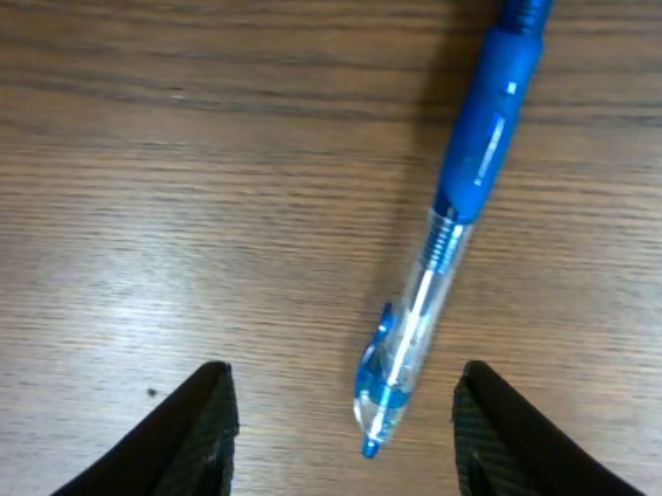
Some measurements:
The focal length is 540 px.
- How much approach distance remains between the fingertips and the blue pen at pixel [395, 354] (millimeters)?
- The blue pen at pixel [395, 354]: 39 mm.
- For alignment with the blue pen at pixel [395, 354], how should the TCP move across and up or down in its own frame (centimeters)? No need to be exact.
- The gripper should go 1 cm to the right and 3 cm down.
